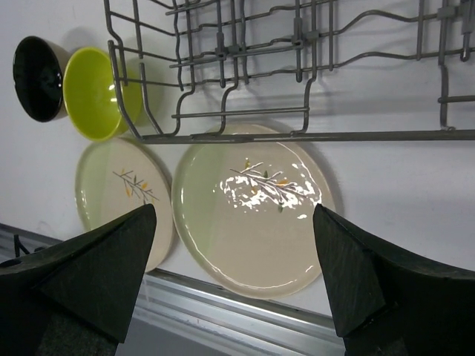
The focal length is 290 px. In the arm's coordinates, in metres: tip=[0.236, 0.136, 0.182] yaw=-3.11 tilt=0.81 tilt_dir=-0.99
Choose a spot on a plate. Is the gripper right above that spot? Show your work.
Plate: at (245, 199)
Where the gripper would land: (320, 164)
Gap right in the image ~ -0.084 m
Gap up in the image ~ -0.047 m
Image right, in the arm's axes = (cos(yaw), sin(yaw)) = (cos(-3.11), sin(-3.11)) = (-1.000, -0.032)
Image up, in the arm's axes = (-sin(yaw), cos(yaw)) = (0.032, -1.000)
Move = gap right * image right + gap up * image up = -0.084 * (-1.000, -0.032) + (-0.047) * (0.032, -1.000) = (0.082, 0.050) m
New position = tip + move = (0.236, 0.136) + (0.082, 0.050) = (0.318, 0.186) m
Distance to move = sqrt(0.082**2 + 0.050**2) = 0.096 m
Lined up (within 0.02 m)? 0.096 >= 0.02, so no
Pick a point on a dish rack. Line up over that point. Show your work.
Dish rack: at (234, 53)
Where the gripper would land: (320, 164)
Gap right in the image ~ -0.096 m
Gap up in the image ~ 0.113 m
Image right, in the arm's axes = (cos(yaw), sin(yaw)) = (cos(-3.11), sin(-3.11)) = (-1.000, -0.032)
Image up, in the arm's axes = (-sin(yaw), cos(yaw)) = (0.032, -1.000)
Move = gap right * image right + gap up * image up = -0.096 * (-1.000, -0.032) + 0.113 * (0.032, -1.000) = (0.100, -0.110) m
New position = tip + move = (0.236, 0.136) + (0.100, -0.110) = (0.336, 0.026) m
Distance to move = sqrt(0.100**2 + (-0.110)**2) = 0.149 m
Lined up already (within 0.02 m)? 0.149 >= 0.02, so no
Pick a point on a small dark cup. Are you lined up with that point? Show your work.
Small dark cup: at (40, 61)
Where the gripper would land: (320, 164)
Gap right in the image ~ -0.404 m
Gap up in the image ~ 0.126 m
Image right, in the arm's axes = (cos(yaw), sin(yaw)) = (cos(-3.11), sin(-3.11)) = (-1.000, -0.032)
Image up, in the arm's axes = (-sin(yaw), cos(yaw)) = (0.032, -1.000)
Move = gap right * image right + gap up * image up = -0.404 * (-1.000, -0.032) + 0.126 * (0.032, -1.000) = (0.408, -0.113) m
New position = tip + move = (0.236, 0.136) + (0.408, -0.113) = (0.644, 0.023) m
Distance to move = sqrt(0.408**2 + (-0.113)**2) = 0.423 m
Lined up (within 0.02 m)? 0.423 >= 0.02, so no
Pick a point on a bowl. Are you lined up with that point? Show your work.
Bowl: at (87, 85)
Where the gripper would land: (320, 164)
Gap right in the image ~ -0.303 m
Gap up in the image ~ 0.088 m
Image right, in the arm's axes = (cos(yaw), sin(yaw)) = (cos(-3.11), sin(-3.11)) = (-1.000, -0.032)
Image up, in the arm's axes = (-sin(yaw), cos(yaw)) = (0.032, -1.000)
Move = gap right * image right + gap up * image up = -0.303 * (-1.000, -0.032) + 0.088 * (0.032, -1.000) = (0.306, -0.078) m
New position = tip + move = (0.236, 0.136) + (0.306, -0.078) = (0.542, 0.058) m
Distance to move = sqrt(0.306**2 + (-0.078)**2) = 0.316 m
Lined up (within 0.02 m)? 0.316 >= 0.02, so no
